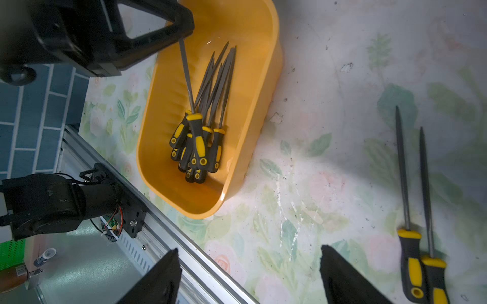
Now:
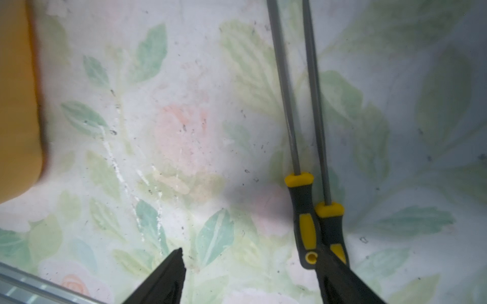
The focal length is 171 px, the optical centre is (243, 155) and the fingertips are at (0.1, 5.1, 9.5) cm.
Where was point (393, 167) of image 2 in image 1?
out of view
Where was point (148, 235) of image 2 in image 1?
[285, 243]
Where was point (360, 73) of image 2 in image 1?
[460, 178]
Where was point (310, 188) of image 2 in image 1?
[418, 242]
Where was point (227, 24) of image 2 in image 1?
[369, 139]
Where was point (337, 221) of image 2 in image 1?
[441, 271]
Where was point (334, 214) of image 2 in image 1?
[437, 265]
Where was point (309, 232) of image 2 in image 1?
[416, 272]
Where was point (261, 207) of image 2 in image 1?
[374, 247]
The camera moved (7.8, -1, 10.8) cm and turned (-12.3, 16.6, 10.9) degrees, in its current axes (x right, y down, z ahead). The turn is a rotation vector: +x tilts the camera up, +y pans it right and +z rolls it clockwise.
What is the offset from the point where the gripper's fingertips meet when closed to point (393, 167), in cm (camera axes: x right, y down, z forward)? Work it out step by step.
In image 1: out of view, so can't triangulate
Depth ≈ 10.4 cm
Right of the camera = (x - centre x) · depth / focal length = (393 - 243) · 10.4 / 171 = 9.1 cm
Down from the camera = (y - centre y) · depth / focal length = (167 - 155) · 10.4 / 171 = 0.7 cm
Offset = (right, down, depth) - fingertips = (9.1, 0.7, 10.4) - (0.1, 5.1, 9.5) = (9.0, -4.4, 0.9) cm
Would the fingertips close on that exact spot? no
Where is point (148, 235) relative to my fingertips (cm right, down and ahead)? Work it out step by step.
In image 1: (285, 243)
Lens distortion: small
Without the rotation = (285, 243) rotated by (12.3, -16.6, -10.9) degrees = (244, 195)
Disparity in x = 244 - 148 = 96 px
Pixels from centre = 244 - 243 = 1 px
Depth = (focal length · move right - pixels from centre · move ahead) / disparity = (171 · 7.8 - 1 · 10.8) / 96 = (1333.8 - 10.8) / 96 = 1323 / 96 = 13.8 cm
Right of the camera ≈ -7.7 cm
Down from the camera ≈ 6.0 cm
Offset = (right, down, depth) - fingertips = (-7.7, 6.0, 13.8) - (0.1, 5.1, 9.5) = (-7.8, 0.9, 4.3) cm
Would the fingertips close on that exact spot? no
